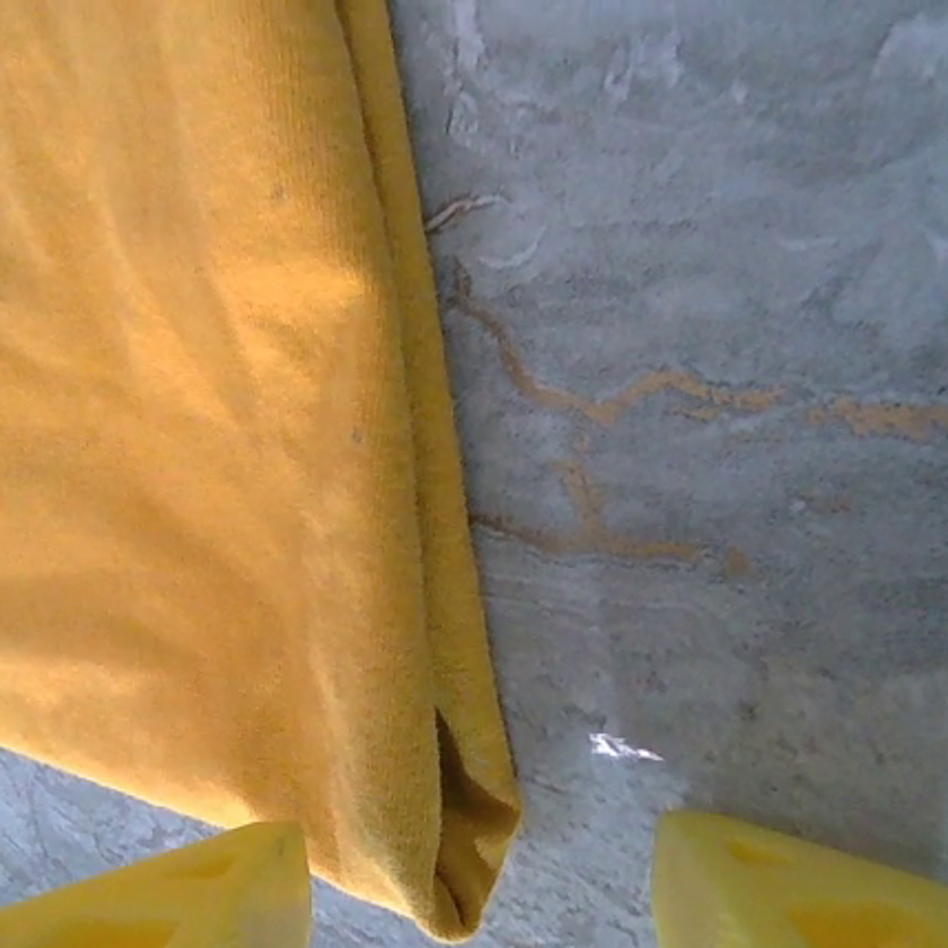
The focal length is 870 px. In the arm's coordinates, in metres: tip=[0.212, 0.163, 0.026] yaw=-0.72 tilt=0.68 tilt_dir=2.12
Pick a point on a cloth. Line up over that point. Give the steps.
Cloth: pixel (107, 407)
Spot straight below the gripper: (553, 798)
Offset right in the image ≈ -0.071 m
Offset up in the image ≈ 0.044 m
Image right, in the arm's axes = (cos(yaw), sin(yaw)) = (cos(-0.72), sin(-0.72)) = (0.752, -0.659)
Image up, in the arm's axes = (-sin(yaw), cos(yaw)) = (0.659, 0.752)
Move = offset right · image right + offset up · image up = -0.071 · (0.752, -0.659) + 0.044 · (0.659, 0.752) = (-0.024, 0.080) m
New position = tip + move = (0.212, 0.163) + (-0.024, 0.080) = (0.188, 0.243) m
Length of the move = √((-0.024)² + 0.080²) = 0.084 m
Already lined up (within 0.02 m)? 0.084 ≥ 0.02, so no
